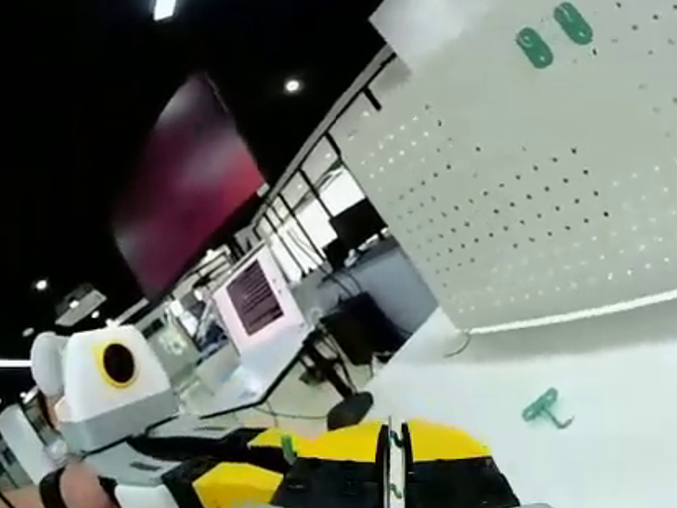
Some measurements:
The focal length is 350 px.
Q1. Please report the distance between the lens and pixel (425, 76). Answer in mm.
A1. 365 millimeters

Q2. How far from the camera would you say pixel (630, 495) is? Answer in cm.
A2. 13.1 centimeters

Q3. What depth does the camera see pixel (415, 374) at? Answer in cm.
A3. 54.7 centimeters

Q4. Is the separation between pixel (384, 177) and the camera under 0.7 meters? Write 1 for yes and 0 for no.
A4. 1

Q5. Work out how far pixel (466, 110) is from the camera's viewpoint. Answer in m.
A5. 0.352 meters

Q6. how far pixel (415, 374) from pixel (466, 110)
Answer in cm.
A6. 41.8 centimeters

